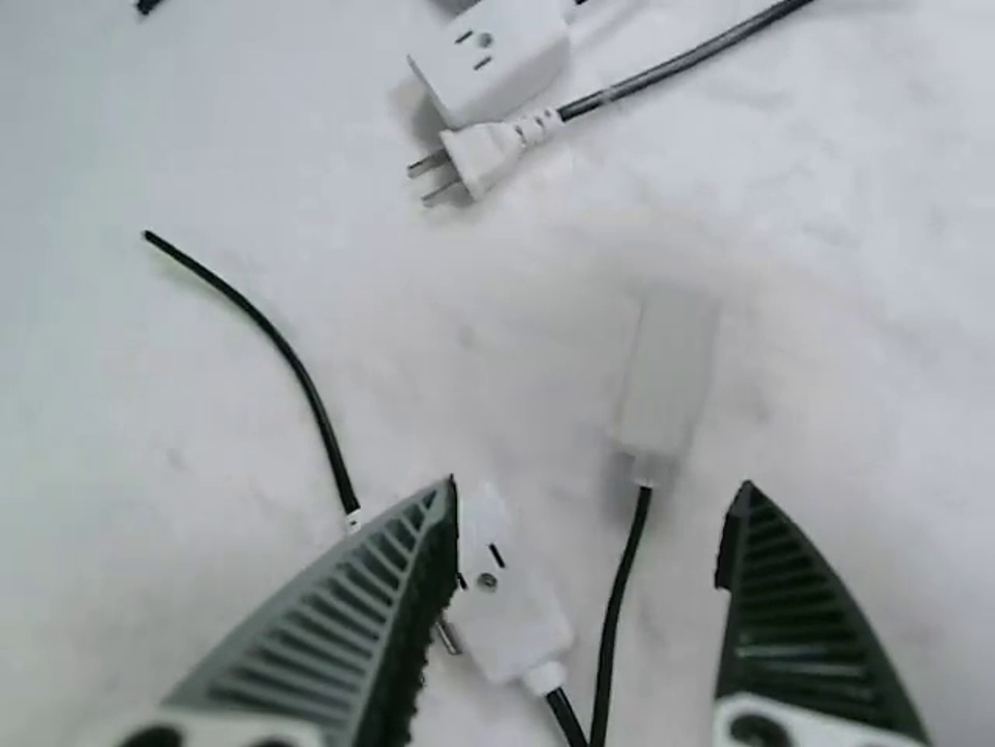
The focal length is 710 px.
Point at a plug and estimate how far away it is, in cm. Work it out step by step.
Location: (506, 615)
Edges: (452, 626), (542, 574)
Size in pixels = sqrt((542 - 452)**2 + (626 - 574)**2) = 104 px
Physical size ~ 2.8 cm
Depth = focal length * physical size / size in pixels = 710 * 2.8 / 104 = 19.1 cm
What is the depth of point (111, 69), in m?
0.230
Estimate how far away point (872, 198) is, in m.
0.190
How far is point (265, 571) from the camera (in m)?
0.202
